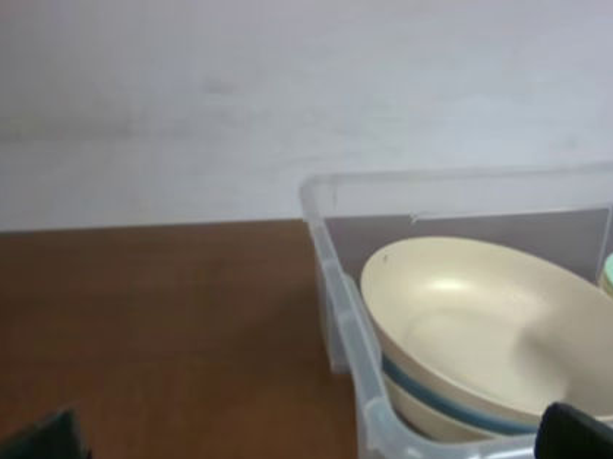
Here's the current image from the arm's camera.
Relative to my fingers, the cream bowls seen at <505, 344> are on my right.
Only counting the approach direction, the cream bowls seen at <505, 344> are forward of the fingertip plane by 9 inches.
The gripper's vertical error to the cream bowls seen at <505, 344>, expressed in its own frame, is 6 inches down.
